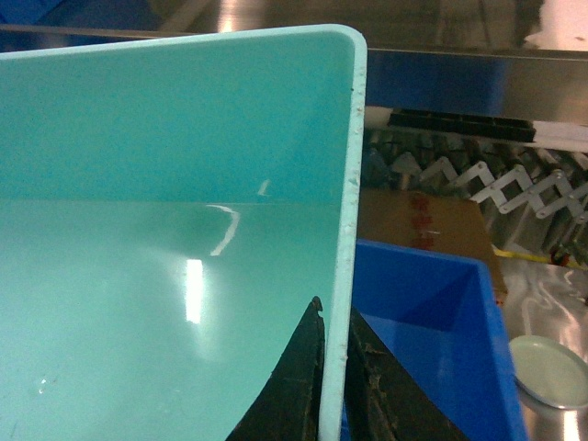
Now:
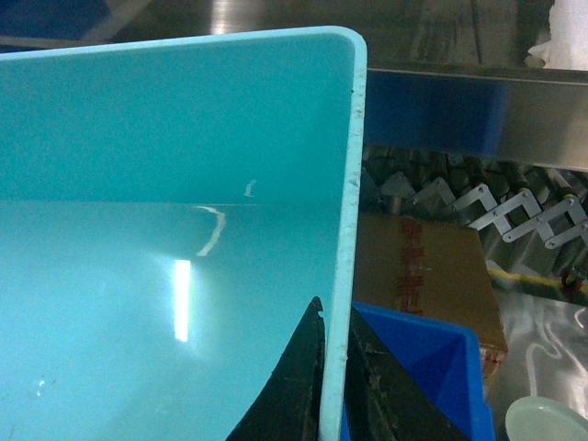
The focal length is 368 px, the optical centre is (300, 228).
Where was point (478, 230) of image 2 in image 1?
[478, 202]
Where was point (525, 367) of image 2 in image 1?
[522, 316]
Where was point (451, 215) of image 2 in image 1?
[454, 190]
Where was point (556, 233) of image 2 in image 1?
[546, 204]
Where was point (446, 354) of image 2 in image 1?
[463, 280]
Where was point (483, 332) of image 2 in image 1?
hidden
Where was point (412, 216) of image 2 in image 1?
[419, 191]
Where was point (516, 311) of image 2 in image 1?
[513, 274]
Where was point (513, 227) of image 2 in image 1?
[508, 200]
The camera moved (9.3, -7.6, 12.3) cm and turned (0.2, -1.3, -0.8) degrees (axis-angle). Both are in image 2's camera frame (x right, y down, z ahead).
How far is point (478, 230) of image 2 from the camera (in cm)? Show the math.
Match in image 1: (478, 202)
Lens distortion: small
Corrected for the turn = (478, 202) rotated by (-0.2, 1.3, 0.8) degrees = (489, 206)
Parallax in y = 206 - 230 = -24 px
Pixels from centre = 206 - 228 = -22 px
Depth = (focal length × move down - pixels from centre × move ahead) / parallax = (368 × (-7.6) - (-22) × 12.3) / (-24) = (-2796.8 - (-270.6)) / (-24) = -2526.2 / (-24) = 105.3 cm
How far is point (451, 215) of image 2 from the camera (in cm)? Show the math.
Match in image 1: (454, 190)
Lens distortion: small
Corrected for the turn = (454, 190) rotated by (-0.2, 1.3, 0.8) degrees = (464, 193)
Parallax in y = 193 - 215 = -22 px
Pixels from centre = 193 - 228 = -35 px
Depth = (focal length × move down - pixels from centre × move ahead) / parallax = (368 × (-7.6) - (-35) × 12.3) / (-22) = (-2796.8 - (-430.5)) / (-22) = -2366.3 / (-22) = 107.6 cm
